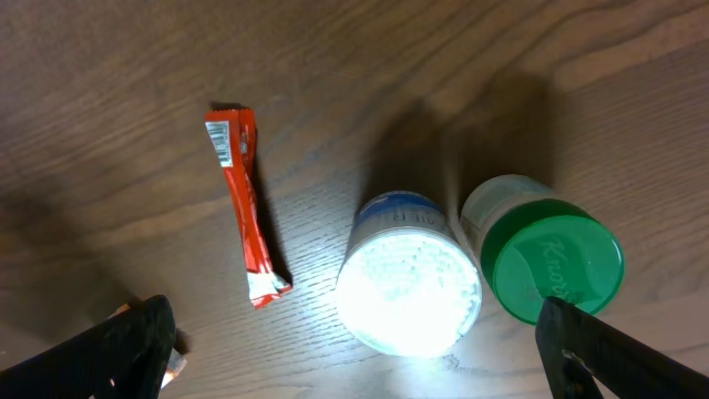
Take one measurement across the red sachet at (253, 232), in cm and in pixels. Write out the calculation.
Actual span ≈ 14.9 cm
Opposite edges: (227, 110), (269, 302)
Span in the image = √((269 − 227)² + (302 − 110)²) = 197 px
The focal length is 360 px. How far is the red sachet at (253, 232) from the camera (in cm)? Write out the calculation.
Distance = focal length × actual span ÷ span in the image = 360 × 14.9 ÷ 197 = 27.2 cm
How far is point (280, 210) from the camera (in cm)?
27.6
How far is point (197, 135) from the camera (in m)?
0.26
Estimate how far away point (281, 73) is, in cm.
24.6
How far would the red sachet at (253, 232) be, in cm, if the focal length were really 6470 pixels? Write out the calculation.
Distance = focal length × actual span ÷ span in the image = 6470 × 14.9 ÷ 197 = 489.4 cm
